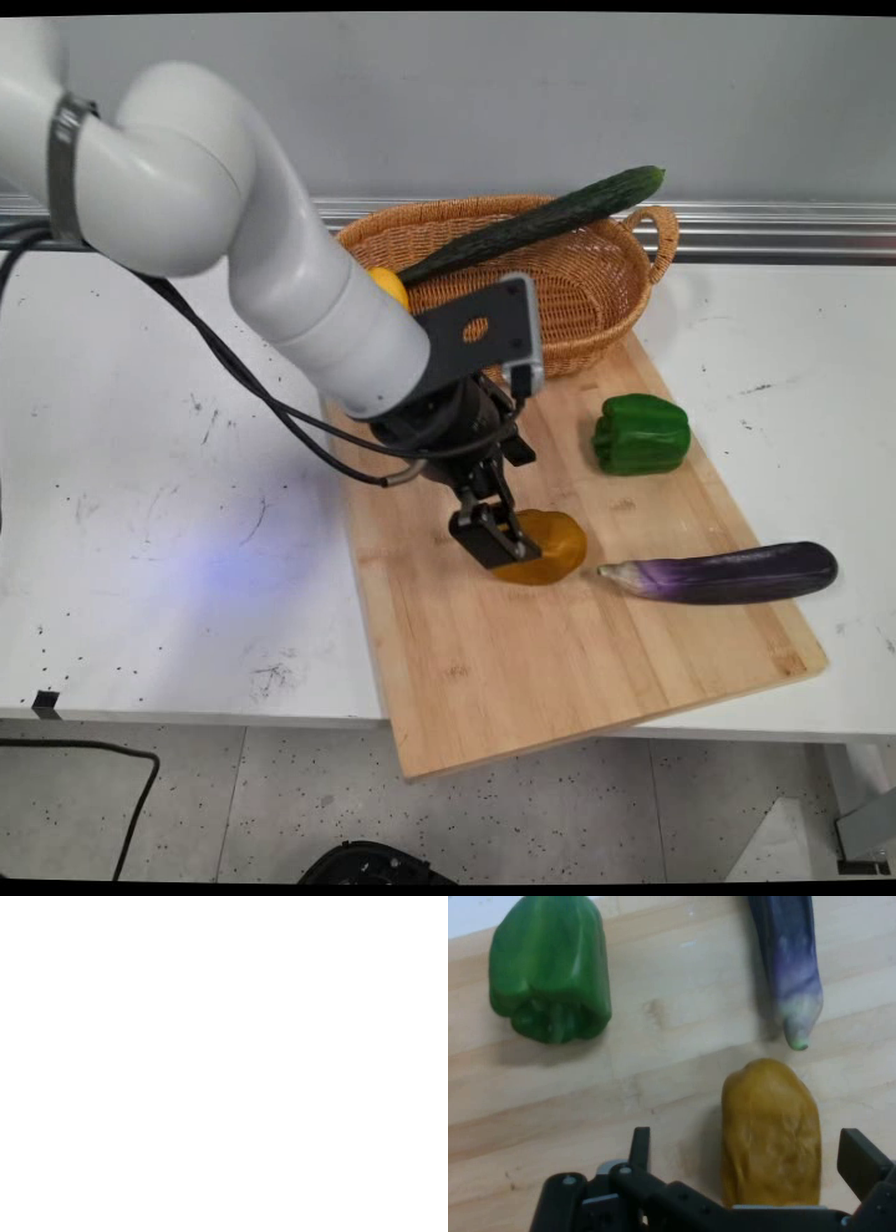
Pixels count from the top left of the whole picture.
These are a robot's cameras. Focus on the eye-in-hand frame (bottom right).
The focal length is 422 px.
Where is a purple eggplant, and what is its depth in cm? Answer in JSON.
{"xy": [787, 959], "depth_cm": 25.7}
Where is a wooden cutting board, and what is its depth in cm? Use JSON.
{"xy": [658, 1078], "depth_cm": 27.1}
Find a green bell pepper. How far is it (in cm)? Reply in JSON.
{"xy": [549, 969], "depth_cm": 23.0}
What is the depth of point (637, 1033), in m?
0.28
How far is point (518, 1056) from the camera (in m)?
0.28
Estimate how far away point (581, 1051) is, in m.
0.28
